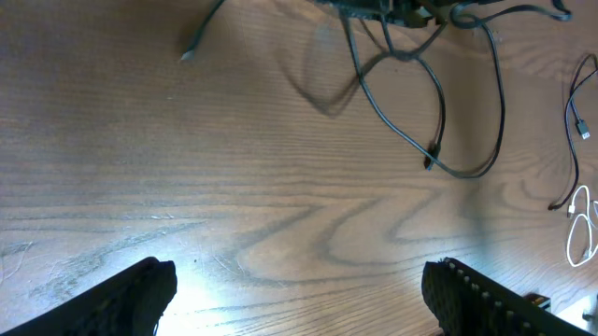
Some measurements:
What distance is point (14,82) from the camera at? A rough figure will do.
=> around 19 cm
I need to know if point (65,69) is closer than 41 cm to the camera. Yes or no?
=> yes
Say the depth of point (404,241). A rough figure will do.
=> around 37 cm
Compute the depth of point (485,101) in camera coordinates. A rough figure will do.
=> around 45 cm
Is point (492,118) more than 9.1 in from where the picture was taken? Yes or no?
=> yes
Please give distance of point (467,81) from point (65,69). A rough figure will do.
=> around 46 cm
